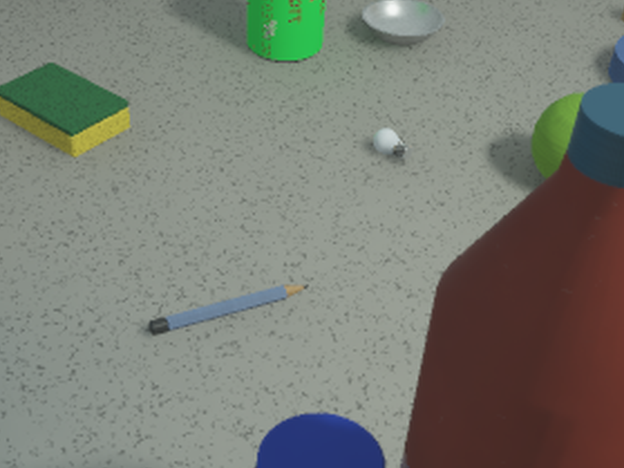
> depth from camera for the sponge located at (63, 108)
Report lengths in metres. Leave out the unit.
0.79
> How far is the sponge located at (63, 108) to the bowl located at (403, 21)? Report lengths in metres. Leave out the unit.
0.38
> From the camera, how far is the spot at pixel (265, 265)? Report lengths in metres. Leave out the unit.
0.69
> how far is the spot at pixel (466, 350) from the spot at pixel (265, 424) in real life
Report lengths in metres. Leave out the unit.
0.29
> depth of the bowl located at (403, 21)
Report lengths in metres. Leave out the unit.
0.99
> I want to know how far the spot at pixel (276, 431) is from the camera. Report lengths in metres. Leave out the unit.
0.44
